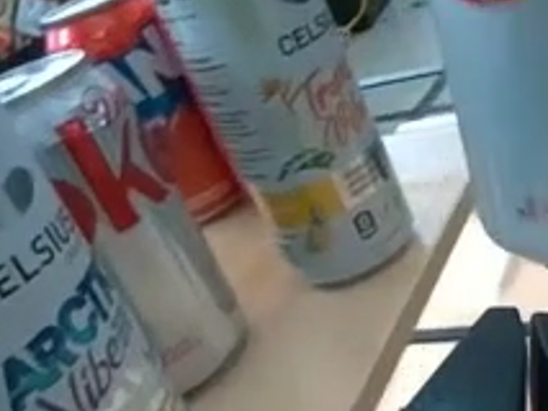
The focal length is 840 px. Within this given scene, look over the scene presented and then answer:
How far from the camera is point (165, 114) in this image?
0.422m

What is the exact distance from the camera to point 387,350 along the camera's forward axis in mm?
293

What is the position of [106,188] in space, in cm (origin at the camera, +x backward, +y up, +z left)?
(-28.4, 0.5, 5.1)

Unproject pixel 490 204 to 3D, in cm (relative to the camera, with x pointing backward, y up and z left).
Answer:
(-19.0, 0.0, -5.1)

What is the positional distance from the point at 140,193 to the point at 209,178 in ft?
0.475

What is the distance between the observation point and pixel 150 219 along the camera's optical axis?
295mm

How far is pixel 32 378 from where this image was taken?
0.206 meters

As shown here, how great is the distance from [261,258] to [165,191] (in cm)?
10.0

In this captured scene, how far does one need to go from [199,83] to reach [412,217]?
0.101 metres

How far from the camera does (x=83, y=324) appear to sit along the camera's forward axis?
0.213 metres

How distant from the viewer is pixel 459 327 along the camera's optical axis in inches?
20.67

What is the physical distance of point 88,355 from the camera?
0.702ft

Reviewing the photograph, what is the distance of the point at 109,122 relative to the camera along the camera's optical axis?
28.7cm

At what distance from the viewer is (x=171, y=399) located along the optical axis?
237 mm

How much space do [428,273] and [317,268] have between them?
0.044 m

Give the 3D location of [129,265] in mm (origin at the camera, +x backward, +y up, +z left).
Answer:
(-292, -20, 46)
